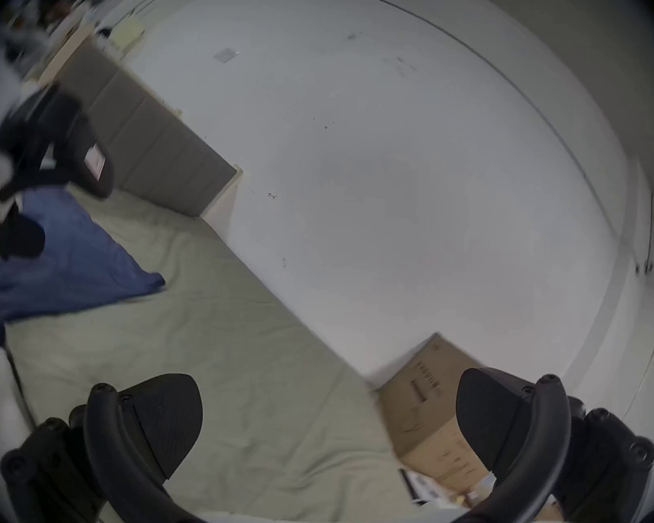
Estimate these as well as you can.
need distance pixel (398, 206) to pixel (200, 134)
A. 0.99 m
B. 1.43 m
-> B.
Depth estimate for pixel (300, 277), please.
A. 2.68 m
B. 1.26 m
-> B.
Depth of pixel (418, 146) from the viewer?
A. 1.25 m
B. 4.28 m
C. 2.31 m
-> A.
Is the camera more than 0.5 m away from pixel (404, 199)?
A. No
B. Yes
-> B.
distance from camera to pixel (200, 134)?
A. 1.32 m
B. 0.32 m
C. 0.65 m
D. 0.16 m
-> A.
Check whether the distance from the camera to pixel (295, 246) is below 0.6 m.
A. Yes
B. No
-> B.
what is distance of pixel (469, 122) to the camera
A. 1.23 m
B. 1.74 m
-> A.
What depth would a depth sensor at the camera report for pixel (398, 206)?
A. 2.65 m
B. 1.24 m
-> B.
